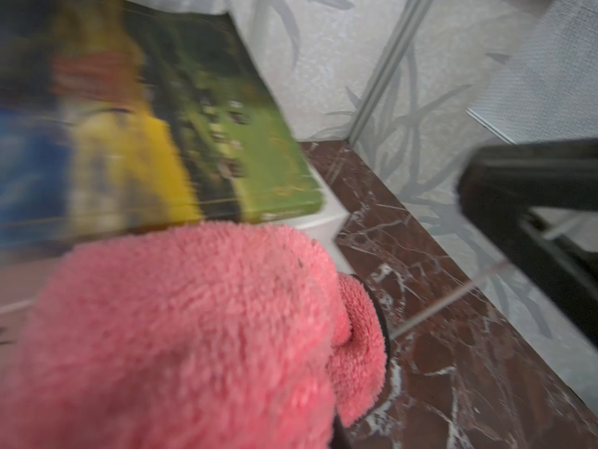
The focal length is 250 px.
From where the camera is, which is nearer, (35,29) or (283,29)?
(35,29)

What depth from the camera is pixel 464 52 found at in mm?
490

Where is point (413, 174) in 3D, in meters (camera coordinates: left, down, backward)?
(-0.277, -0.115, -0.622)

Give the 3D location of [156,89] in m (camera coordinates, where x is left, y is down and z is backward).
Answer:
(0.064, -0.057, -0.110)

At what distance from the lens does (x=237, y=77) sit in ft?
0.447

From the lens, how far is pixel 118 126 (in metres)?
0.092

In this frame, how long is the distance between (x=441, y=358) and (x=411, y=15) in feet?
1.983

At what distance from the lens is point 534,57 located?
37.8 centimetres

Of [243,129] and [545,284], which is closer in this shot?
[545,284]

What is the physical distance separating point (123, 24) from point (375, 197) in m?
0.504

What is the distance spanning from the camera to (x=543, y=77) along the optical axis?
391mm

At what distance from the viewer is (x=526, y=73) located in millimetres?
385

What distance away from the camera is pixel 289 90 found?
524 millimetres

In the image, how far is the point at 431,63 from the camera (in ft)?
1.760

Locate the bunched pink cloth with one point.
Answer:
[187,330]

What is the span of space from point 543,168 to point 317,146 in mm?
562

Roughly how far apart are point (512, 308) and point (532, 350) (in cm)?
9.3

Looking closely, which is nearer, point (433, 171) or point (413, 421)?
point (413, 421)
